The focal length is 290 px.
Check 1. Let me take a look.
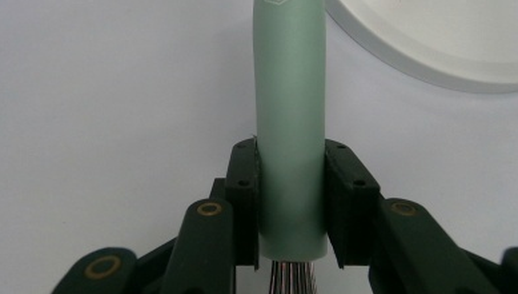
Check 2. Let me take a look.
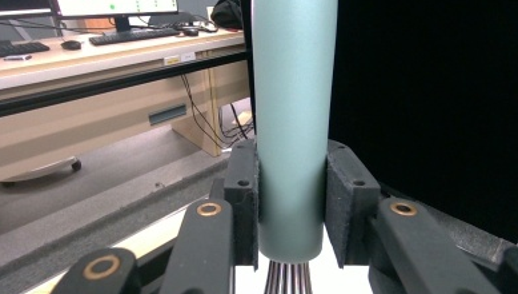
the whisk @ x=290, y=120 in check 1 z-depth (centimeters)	8.7
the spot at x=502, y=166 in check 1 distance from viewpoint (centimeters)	14.9
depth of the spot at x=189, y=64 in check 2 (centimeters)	118.4
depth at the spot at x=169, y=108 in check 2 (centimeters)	161.2
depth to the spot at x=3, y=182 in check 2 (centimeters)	173.7
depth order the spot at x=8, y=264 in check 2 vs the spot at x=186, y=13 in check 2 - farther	spot at x=186, y=13 in check 2
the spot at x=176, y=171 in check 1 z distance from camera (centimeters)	13.2
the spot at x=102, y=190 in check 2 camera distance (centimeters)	168.0
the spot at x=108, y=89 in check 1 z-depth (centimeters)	13.6
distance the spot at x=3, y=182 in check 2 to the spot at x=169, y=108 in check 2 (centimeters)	114.4
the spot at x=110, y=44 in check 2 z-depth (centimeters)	144.0
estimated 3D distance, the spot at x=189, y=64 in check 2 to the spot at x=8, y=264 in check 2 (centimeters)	118.3
